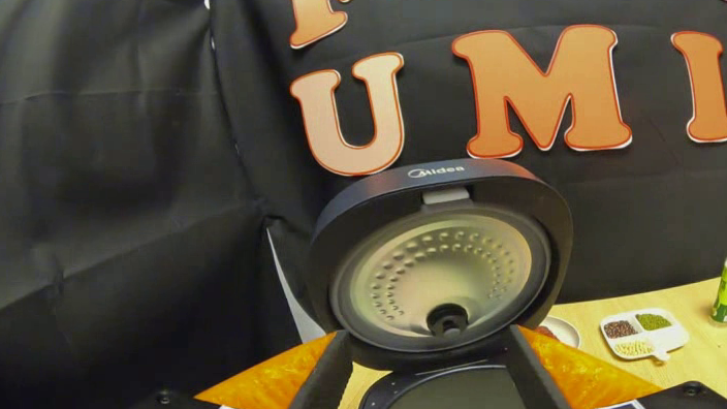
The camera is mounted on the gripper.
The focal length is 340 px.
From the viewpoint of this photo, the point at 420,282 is 286 mm away.
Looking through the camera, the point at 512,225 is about 236 mm away.
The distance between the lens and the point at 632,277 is 543 mm.
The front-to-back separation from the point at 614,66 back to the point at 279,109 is 437 mm.
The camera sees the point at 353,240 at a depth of 235 mm.
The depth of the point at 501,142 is 602 mm.
